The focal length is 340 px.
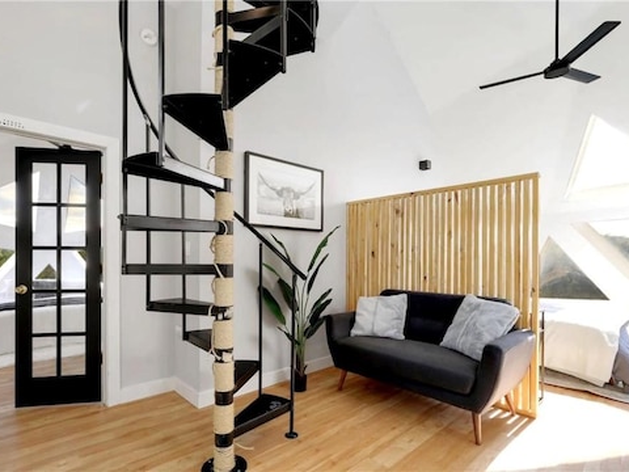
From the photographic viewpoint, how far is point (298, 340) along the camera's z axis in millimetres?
2987

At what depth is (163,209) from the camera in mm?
2790

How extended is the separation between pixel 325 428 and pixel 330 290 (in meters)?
1.33

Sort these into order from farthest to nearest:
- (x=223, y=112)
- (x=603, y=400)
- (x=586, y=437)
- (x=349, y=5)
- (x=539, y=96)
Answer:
(x=539, y=96), (x=349, y=5), (x=603, y=400), (x=586, y=437), (x=223, y=112)

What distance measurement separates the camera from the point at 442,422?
2.48 m

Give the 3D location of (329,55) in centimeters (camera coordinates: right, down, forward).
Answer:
(15, -194, 370)

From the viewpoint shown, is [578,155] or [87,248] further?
[578,155]

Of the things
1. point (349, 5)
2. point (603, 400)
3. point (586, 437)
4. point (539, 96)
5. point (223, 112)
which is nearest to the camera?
point (223, 112)

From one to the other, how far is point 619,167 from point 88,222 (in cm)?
652

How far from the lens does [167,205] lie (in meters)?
2.81

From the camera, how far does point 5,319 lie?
327 cm

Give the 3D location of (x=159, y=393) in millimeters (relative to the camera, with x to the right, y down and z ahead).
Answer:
(-1289, 1303, 2756)

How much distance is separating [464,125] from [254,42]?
4.17 m

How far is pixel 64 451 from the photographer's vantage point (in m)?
1.95

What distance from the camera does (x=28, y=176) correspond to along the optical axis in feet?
8.15

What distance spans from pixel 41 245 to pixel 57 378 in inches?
40.3

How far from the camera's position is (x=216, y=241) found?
5.81 feet

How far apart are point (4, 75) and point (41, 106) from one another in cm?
25

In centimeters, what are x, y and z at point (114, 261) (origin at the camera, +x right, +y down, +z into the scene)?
(-153, 19, 253)

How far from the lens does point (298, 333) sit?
119 inches

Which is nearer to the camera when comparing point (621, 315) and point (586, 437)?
point (586, 437)

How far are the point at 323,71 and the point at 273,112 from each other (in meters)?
0.87

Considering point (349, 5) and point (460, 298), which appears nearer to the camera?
point (460, 298)
